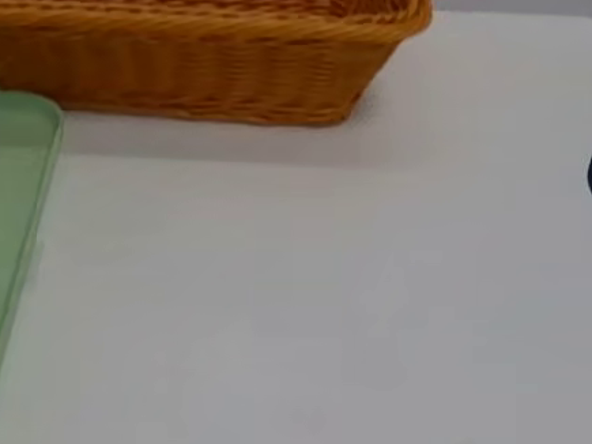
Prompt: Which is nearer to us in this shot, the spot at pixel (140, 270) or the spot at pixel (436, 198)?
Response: Going with the spot at pixel (140, 270).

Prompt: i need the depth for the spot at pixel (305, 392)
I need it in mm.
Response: Around 394 mm.

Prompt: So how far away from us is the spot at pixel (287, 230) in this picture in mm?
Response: The camera is 476 mm from the spot at pixel (287, 230).

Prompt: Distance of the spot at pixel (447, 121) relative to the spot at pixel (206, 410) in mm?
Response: roughly 271 mm

